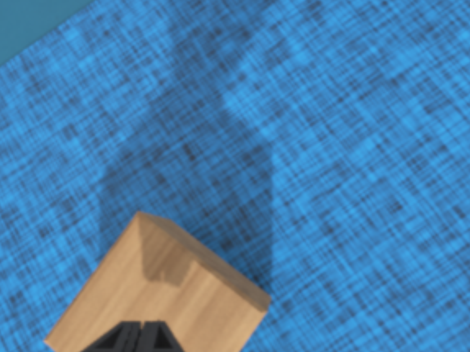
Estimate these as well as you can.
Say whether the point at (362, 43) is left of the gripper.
No
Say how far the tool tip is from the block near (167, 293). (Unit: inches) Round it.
1 in
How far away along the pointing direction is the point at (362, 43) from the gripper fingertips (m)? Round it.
0.08 m
